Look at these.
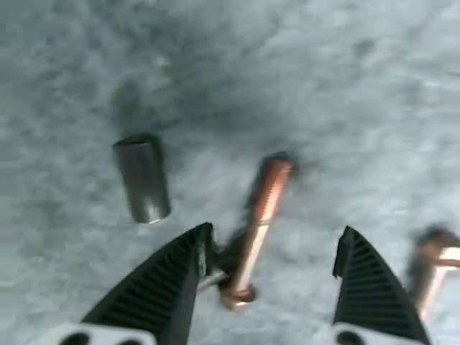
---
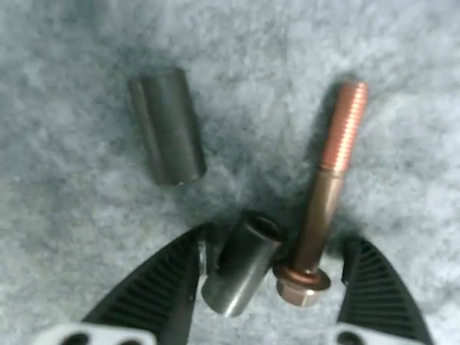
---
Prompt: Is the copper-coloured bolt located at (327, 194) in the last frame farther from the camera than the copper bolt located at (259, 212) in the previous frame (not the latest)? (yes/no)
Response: No

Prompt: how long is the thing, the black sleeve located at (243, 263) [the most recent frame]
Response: 4.0 cm

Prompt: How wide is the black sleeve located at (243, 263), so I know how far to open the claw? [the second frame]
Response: 1.8 cm

